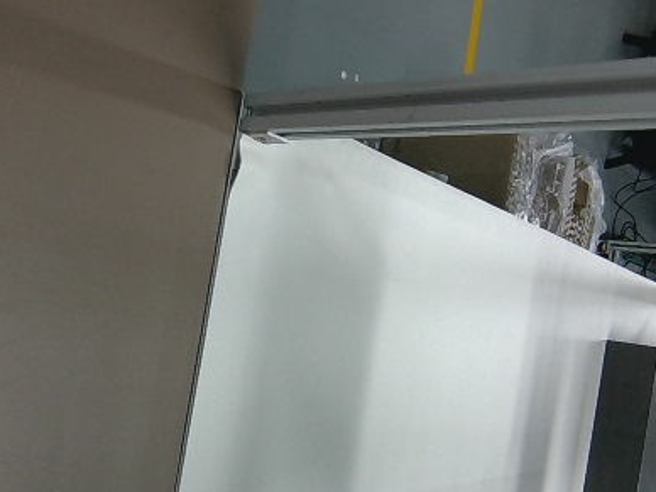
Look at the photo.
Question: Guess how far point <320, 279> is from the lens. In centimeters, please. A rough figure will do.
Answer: Depth: 69 centimeters.

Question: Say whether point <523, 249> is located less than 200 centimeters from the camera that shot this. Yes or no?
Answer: Yes.

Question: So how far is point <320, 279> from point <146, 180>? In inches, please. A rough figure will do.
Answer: Roughly 9 inches in a straight line.

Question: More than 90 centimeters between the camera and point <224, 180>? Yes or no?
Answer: No.

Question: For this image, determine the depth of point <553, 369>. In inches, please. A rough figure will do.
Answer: Estimated at 43 inches.

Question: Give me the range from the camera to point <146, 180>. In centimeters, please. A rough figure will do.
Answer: Close to 52 centimeters.

